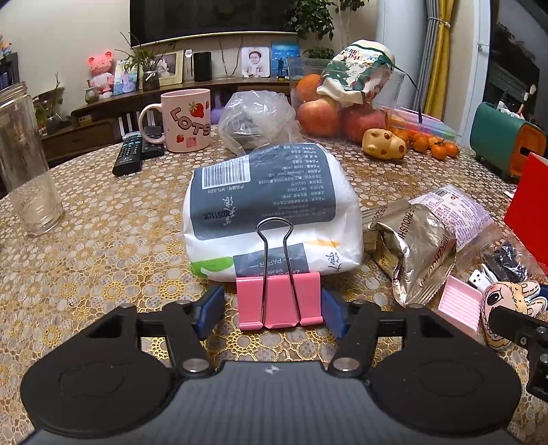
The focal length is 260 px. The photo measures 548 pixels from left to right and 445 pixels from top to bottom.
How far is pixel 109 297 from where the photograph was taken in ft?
0.521

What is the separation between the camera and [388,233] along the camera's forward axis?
0.542ft

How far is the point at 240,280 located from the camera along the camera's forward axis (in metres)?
0.146

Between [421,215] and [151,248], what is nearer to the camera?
[421,215]

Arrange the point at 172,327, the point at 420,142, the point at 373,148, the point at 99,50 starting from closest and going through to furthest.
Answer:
the point at 172,327, the point at 373,148, the point at 420,142, the point at 99,50

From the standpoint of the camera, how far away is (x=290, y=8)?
3.974 ft

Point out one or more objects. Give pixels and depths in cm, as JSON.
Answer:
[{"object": "white tissue pack", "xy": [271, 208], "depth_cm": 14.9}, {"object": "desk", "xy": [103, 239], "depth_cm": 21.0}]

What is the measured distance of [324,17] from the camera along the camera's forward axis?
1133 millimetres

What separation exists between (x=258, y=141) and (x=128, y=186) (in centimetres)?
18.8

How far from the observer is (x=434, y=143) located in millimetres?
430

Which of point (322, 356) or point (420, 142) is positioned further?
point (420, 142)

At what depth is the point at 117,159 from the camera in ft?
1.079

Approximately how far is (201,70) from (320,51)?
791 mm

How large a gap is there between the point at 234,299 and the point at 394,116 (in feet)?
1.661

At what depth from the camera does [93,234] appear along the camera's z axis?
21.5 centimetres

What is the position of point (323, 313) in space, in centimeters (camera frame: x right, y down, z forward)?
(2.9, 4.7, 13.3)

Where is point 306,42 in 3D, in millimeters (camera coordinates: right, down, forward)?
(238, -1247, 1391)

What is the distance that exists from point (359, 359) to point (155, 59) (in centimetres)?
195.4
